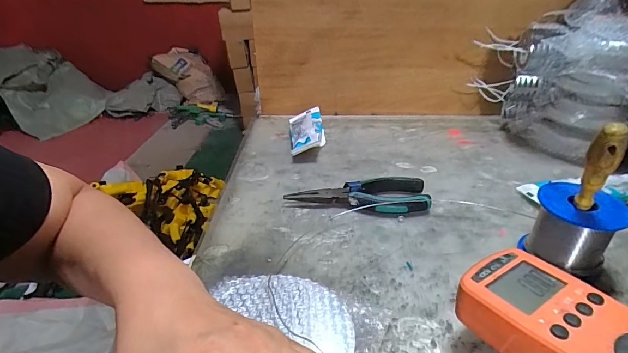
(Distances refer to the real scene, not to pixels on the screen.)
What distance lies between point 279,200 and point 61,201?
0.665 feet

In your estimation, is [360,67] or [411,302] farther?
[360,67]

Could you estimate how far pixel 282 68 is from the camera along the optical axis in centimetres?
60.4

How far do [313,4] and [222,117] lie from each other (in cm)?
211.0

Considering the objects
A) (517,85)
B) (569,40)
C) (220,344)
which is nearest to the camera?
(220,344)

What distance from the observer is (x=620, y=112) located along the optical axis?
44.9 centimetres

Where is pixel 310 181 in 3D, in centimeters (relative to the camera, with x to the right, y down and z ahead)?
(-0.4, 0.7, 44.3)

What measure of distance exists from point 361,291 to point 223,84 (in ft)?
8.607

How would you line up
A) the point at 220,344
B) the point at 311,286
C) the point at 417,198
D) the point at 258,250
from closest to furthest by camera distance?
the point at 220,344 → the point at 311,286 → the point at 258,250 → the point at 417,198

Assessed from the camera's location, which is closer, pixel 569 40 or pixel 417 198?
pixel 417 198

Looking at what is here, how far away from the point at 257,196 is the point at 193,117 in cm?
232.3

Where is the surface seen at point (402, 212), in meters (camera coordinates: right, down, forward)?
(0.096, 0.039, 0.379)

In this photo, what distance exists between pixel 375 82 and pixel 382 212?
321 millimetres

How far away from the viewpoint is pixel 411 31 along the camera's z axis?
0.570 m

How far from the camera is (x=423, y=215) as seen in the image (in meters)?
0.379

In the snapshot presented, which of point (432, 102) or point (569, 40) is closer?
point (569, 40)

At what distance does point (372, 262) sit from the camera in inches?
12.61

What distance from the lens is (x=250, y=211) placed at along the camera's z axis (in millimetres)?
387

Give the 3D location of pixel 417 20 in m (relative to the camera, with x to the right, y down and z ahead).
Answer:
(0.165, -0.249, 0.555)

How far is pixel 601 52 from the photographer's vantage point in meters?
0.429

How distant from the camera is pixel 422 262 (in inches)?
12.63

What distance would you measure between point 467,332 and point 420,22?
47.3 centimetres

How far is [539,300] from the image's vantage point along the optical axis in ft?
0.701
